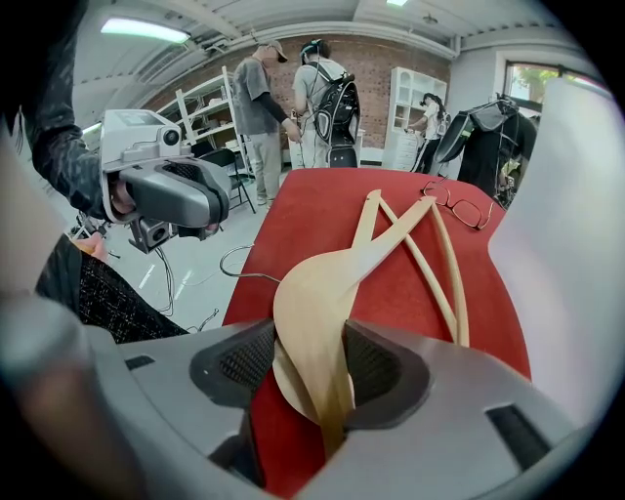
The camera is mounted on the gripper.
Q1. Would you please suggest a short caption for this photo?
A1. Gripper over wooden hangers in a busy workshop

Q2. depth check: the point at (184, 265) vs the point at (393, 297), which is farther
A2. point at (184, 265)

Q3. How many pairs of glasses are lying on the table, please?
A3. There is one pair of glasses on the table.

Q4. in the picture how much farther away the point at (439, 270) is than the point at (414, 319)
In millimeters, please.
A4. 27

Q5. Checking: how far is the red worktop at pixel (322, 200) from my camera right now? In millimeters, please.
A5. 244

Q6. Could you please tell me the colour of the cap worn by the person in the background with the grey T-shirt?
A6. The cap is brown or tan.

